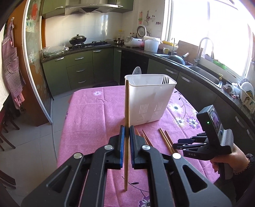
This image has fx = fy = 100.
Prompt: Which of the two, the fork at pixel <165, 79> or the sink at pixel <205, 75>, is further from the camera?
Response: sink

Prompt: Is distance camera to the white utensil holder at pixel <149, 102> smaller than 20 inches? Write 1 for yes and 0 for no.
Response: 1

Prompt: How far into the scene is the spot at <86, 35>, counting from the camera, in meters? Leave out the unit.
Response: 1.520

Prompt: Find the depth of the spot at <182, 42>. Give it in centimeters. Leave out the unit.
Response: 101.9

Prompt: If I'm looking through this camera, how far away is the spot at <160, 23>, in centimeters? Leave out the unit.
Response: 112.5

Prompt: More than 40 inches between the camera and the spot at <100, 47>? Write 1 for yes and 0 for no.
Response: 1

